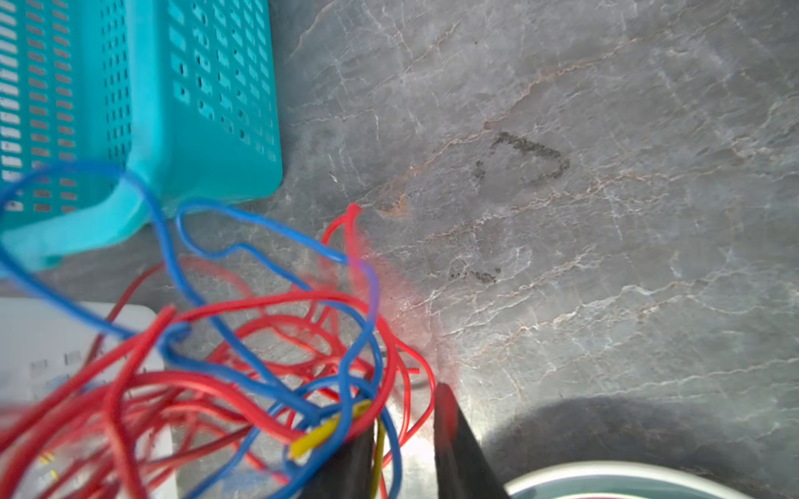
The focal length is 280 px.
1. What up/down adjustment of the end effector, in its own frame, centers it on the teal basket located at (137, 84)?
up 8.9 centimetres
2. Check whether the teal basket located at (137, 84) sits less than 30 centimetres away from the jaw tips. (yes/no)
yes
